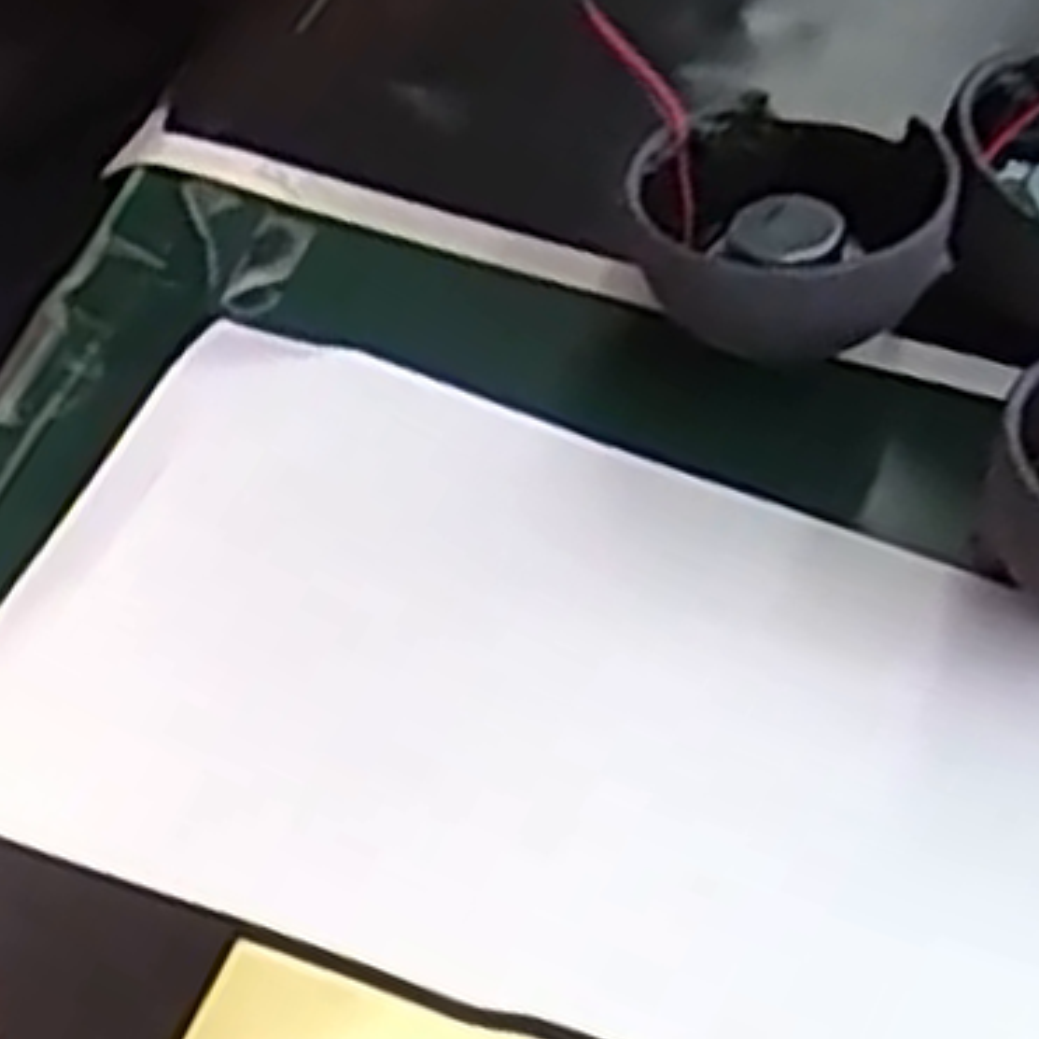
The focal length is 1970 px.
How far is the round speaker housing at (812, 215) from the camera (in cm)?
38.9
